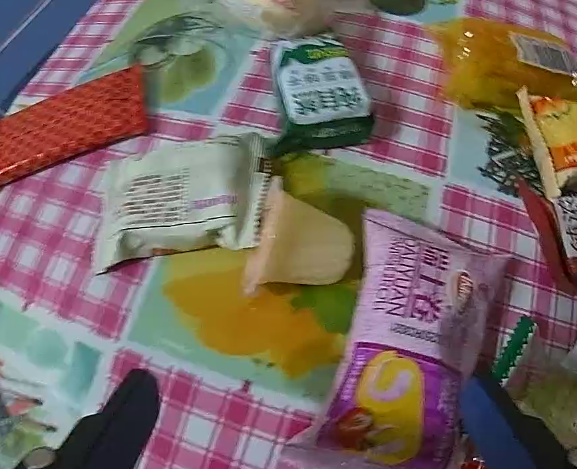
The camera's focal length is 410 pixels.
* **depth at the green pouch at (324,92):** 7.4 inches
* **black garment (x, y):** Not in frame
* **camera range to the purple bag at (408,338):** 5.0 inches
